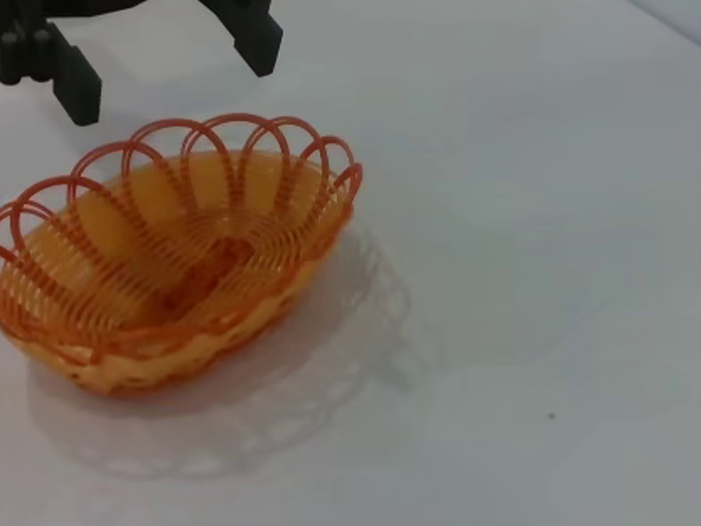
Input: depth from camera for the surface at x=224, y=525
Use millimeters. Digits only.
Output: 322
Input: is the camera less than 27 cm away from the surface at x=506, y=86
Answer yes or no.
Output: No
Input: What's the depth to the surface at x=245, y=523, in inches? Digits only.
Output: 13
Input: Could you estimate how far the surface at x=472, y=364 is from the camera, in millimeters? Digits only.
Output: 390
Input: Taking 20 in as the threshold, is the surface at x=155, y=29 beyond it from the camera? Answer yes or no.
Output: Yes
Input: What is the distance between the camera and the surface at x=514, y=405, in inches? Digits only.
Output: 15
